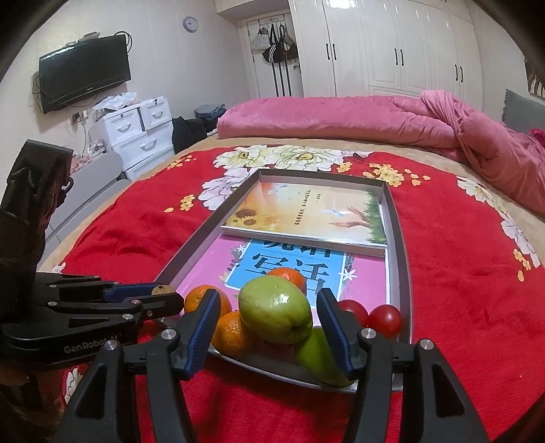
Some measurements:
Q: What depth does the camera see the spot at <375, 343> at?
A: about 6.7 cm
Q: How far are the spot at <375, 343> and the spot at <418, 193> from each other?
A: about 32.5 cm
Q: What's the distance from my viewpoint to the spot at <381, 321>?
A: about 13.2 cm
Q: Could you check which is nearer to the camera, the spot at <295, 120> or the spot at <418, 193>?
A: the spot at <418, 193>
